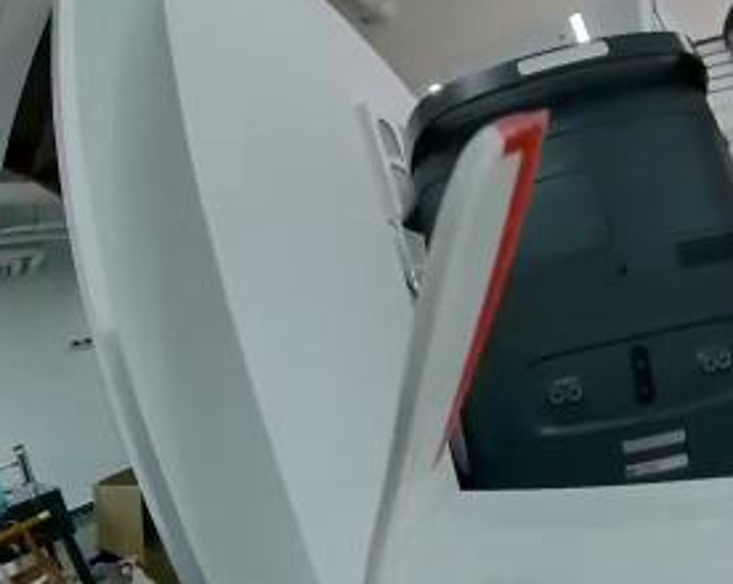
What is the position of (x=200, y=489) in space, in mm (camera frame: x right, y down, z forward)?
(-153, 172, 316)

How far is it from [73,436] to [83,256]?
2730 mm

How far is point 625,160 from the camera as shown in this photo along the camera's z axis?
0.52 metres

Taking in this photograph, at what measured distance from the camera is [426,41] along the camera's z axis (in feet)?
18.49

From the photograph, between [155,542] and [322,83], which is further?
[155,542]

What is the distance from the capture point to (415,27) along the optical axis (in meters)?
5.56

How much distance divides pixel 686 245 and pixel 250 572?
2.193 feet

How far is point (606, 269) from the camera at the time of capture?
0.52 m

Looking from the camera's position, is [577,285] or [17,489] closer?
[577,285]

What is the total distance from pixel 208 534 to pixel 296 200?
1.047ft

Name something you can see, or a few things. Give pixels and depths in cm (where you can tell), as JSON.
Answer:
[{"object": "squeegee", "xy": [436, 341]}, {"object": "black printer", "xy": [641, 301], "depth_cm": 49.9}]

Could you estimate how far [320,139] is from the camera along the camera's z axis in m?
0.39

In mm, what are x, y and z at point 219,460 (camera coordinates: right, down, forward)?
(-120, 131, 290)

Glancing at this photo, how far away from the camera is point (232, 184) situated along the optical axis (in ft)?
0.95

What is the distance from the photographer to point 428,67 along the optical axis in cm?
577.8

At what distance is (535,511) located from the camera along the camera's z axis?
0.30 m

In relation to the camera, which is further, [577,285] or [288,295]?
[577,285]

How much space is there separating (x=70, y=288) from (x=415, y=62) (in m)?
5.35
